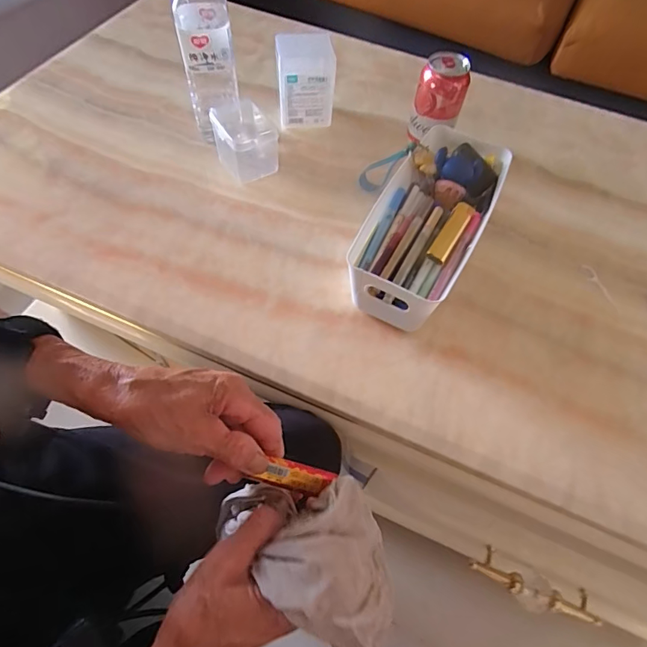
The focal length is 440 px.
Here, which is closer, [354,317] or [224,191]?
[354,317]

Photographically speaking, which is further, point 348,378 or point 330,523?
point 348,378

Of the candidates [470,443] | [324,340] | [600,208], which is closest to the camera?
[470,443]

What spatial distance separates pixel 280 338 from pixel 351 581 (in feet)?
0.82

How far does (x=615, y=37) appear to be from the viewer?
104.5cm

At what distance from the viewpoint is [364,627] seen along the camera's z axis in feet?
0.85

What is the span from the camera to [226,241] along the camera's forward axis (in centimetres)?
53.4

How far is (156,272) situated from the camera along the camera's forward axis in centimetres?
50.8

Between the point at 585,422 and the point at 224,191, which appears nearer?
the point at 585,422

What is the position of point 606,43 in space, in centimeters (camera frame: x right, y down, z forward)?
(68.0, -67.1, 105.2)

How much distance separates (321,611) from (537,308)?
398 mm

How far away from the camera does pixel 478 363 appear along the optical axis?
1.527ft

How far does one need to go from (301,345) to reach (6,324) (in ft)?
0.84

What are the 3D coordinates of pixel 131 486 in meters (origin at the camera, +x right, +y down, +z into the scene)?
(-0.154, 0.131, 0.355)

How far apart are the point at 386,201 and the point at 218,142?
0.27 m

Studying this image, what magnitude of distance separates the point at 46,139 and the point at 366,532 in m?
0.65

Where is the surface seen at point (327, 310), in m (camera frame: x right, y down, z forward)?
(0.004, -0.015, 0.489)

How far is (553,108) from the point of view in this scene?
716mm

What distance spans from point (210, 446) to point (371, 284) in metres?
0.22

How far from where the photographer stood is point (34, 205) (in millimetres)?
541

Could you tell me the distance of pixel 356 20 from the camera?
114.4 centimetres

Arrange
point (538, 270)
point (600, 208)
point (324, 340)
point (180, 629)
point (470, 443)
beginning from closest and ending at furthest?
point (180, 629) < point (470, 443) < point (324, 340) < point (538, 270) < point (600, 208)

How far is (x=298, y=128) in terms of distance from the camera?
63.9 cm
